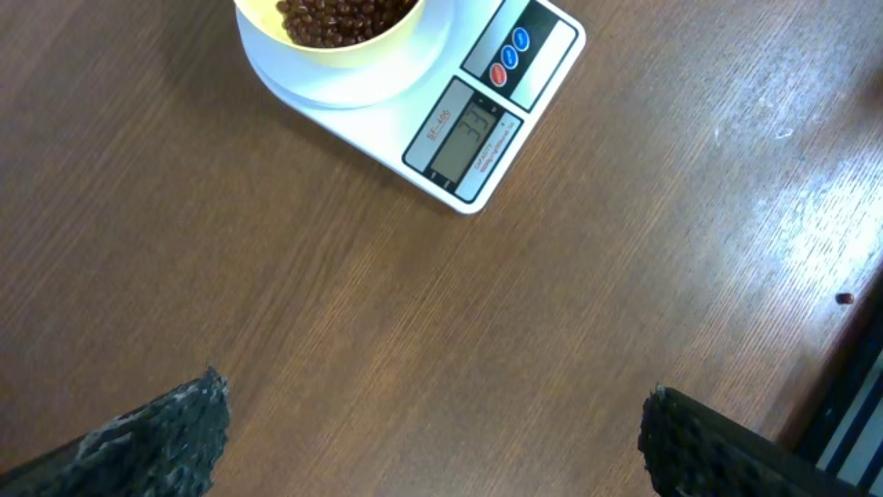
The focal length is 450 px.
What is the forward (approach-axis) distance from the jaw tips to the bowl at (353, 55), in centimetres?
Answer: Roughly 19.9 cm.
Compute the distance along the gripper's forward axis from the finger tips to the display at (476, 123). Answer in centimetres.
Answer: Roughly 23.1 cm.
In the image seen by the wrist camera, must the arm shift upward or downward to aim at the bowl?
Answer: Up.
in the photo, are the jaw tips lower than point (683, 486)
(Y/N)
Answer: N.
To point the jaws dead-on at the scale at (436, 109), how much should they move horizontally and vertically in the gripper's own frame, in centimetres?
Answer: 0.3 cm left, 2.5 cm up.
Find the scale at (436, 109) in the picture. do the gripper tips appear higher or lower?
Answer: Lower.
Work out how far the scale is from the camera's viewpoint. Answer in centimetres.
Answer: Roughly 29.4 cm.
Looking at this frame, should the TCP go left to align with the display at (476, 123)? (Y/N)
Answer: N.
